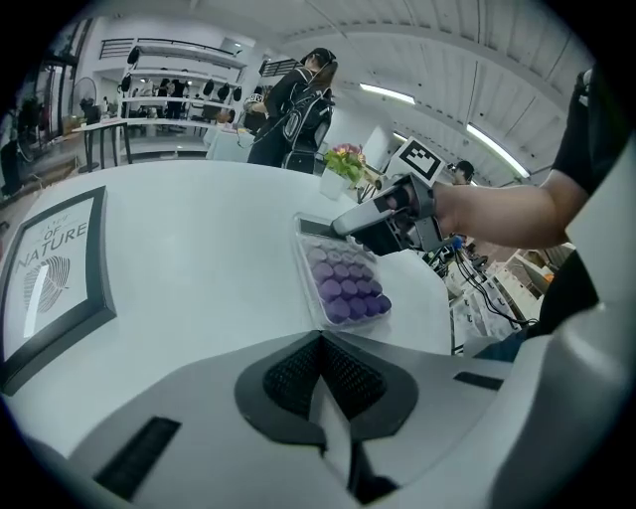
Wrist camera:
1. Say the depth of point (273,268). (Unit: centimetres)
16.1 cm
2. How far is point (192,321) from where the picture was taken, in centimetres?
8.6 cm
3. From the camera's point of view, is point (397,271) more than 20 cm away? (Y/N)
Y
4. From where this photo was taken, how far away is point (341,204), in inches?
16.1 in
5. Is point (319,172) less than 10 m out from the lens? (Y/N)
Y
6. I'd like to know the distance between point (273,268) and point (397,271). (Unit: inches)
9.8 in
